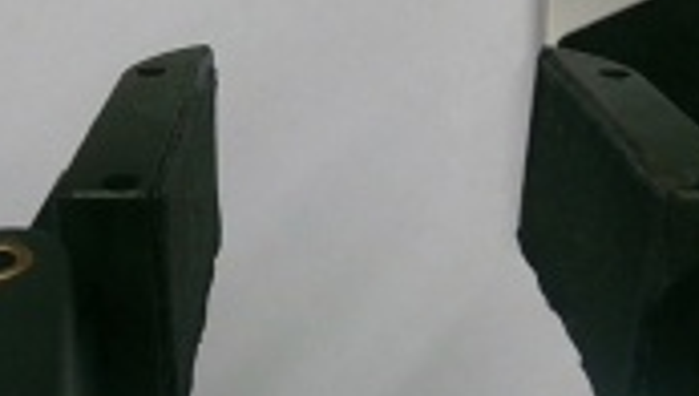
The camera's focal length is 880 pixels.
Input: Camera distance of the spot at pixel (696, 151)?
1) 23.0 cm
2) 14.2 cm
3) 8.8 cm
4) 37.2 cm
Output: 3
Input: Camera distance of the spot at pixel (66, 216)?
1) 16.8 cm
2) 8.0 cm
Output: 2
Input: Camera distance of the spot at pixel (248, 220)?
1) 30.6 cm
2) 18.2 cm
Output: 2
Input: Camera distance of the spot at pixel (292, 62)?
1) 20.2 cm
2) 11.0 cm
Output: 1
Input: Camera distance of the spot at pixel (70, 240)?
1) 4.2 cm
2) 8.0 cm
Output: 2
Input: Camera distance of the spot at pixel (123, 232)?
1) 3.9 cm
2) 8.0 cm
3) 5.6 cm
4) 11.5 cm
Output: 2
